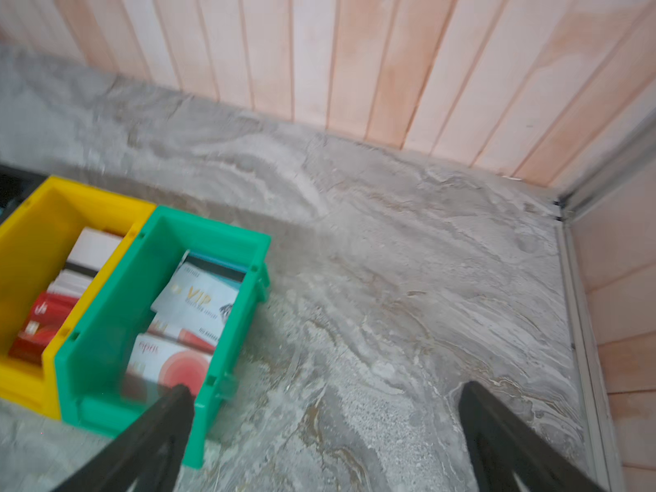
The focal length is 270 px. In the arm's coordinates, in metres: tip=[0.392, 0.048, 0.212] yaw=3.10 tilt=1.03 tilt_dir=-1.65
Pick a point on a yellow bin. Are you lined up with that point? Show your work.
Yellow bin: pixel (68, 206)
Where the gripper would land if lowered vertically: (315, 418)
Gap right in the image ≈ -0.274 m
Gap up in the image ≈ 0.177 m
Image right, in the arm's axes = (cos(yaw), sin(yaw)) = (cos(3.10), sin(3.10)) = (-0.999, 0.042)
Image up, in the arm's axes = (-sin(yaw), cos(yaw)) = (-0.042, -0.999)
Move = gap right × image right + gap up × image up = -0.274 × (-0.999, 0.042) + 0.177 × (-0.042, -0.999) = (0.266, -0.188) m
Target = tip + move = (0.392, 0.048) + (0.266, -0.188) = (0.658, -0.140) m
Distance to move = √(0.266² + (-0.188)²) = 0.326 m
Lined up (within 0.02 m)? 0.326 ≥ 0.02, so no
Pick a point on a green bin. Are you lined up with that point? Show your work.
Green bin: pixel (92, 357)
Where the gripper would land if lowered vertically: (315, 418)
Gap right in the image ≈ -0.187 m
Gap up in the image ≈ 0.036 m
Image right, in the arm's axes = (cos(yaw), sin(yaw)) = (cos(3.10), sin(3.10)) = (-0.999, 0.042)
Image up, in the arm's axes = (-sin(yaw), cos(yaw)) = (-0.042, -0.999)
Move = gap right × image right + gap up × image up = -0.187 × (-0.999, 0.042) + 0.036 × (-0.042, -0.999) = (0.185, -0.044) m
Target = tip + move = (0.392, 0.048) + (0.185, -0.044) = (0.577, 0.004) m
Distance to move = √(0.185² + (-0.044)²) = 0.190 m
Lined up (within 0.02 m)? 0.190 ≥ 0.02, so no
